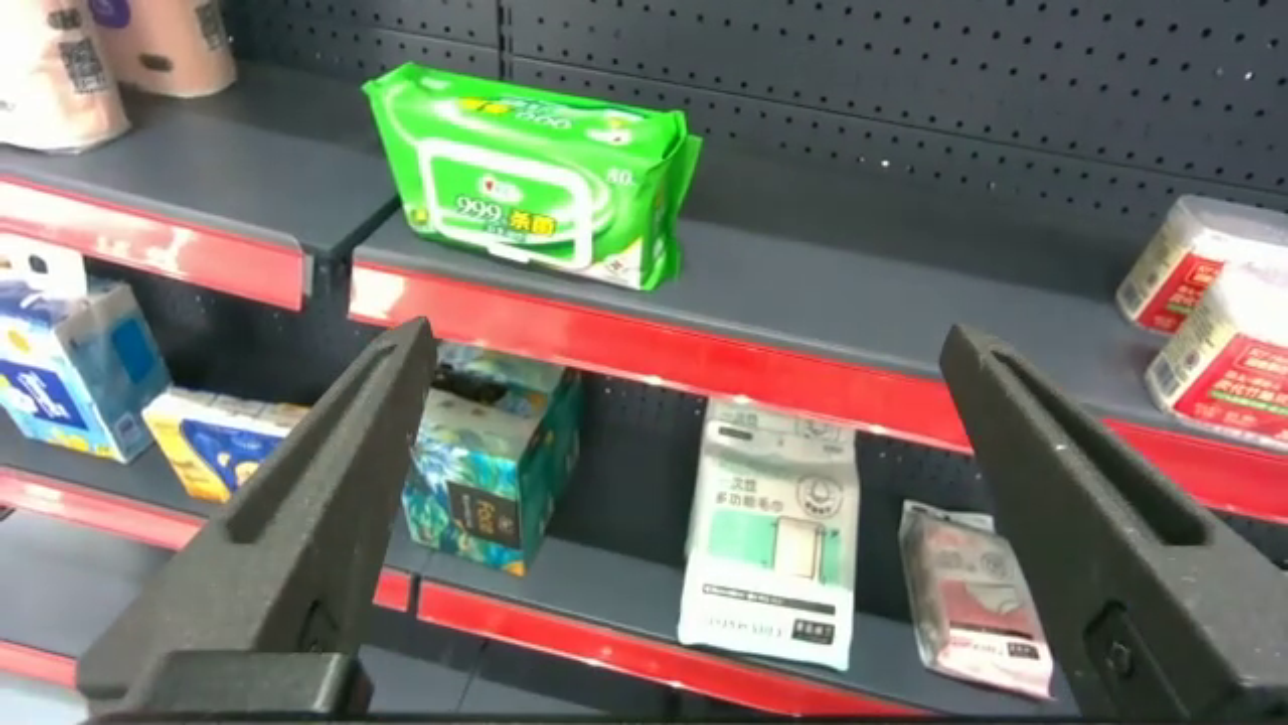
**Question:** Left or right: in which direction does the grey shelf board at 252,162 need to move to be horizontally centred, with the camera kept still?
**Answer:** right

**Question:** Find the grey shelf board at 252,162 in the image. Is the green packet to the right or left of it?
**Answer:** right

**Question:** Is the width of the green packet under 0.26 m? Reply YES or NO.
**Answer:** YES

